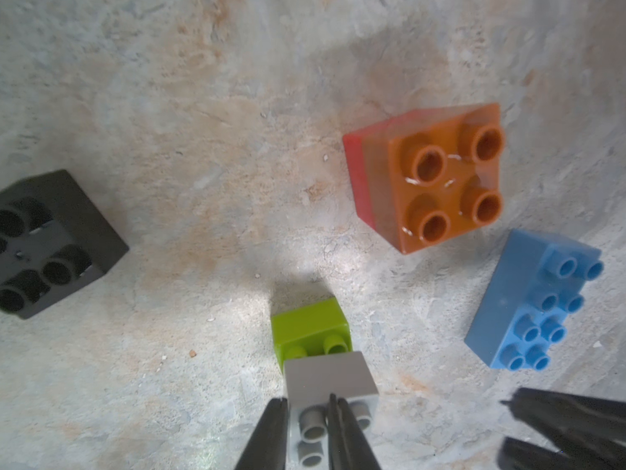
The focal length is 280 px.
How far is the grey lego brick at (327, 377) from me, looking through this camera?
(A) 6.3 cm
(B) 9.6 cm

B

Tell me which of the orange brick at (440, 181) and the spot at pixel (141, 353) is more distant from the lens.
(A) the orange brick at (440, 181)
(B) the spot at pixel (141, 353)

B

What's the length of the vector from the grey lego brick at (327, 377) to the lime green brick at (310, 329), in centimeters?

2.0 cm.

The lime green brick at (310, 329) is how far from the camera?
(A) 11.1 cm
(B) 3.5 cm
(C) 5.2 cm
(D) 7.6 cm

A

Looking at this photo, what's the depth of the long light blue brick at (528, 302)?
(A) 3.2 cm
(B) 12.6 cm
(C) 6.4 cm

B

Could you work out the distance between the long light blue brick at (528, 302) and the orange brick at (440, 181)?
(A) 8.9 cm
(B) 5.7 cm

A

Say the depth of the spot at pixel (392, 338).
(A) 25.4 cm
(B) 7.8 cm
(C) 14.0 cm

C

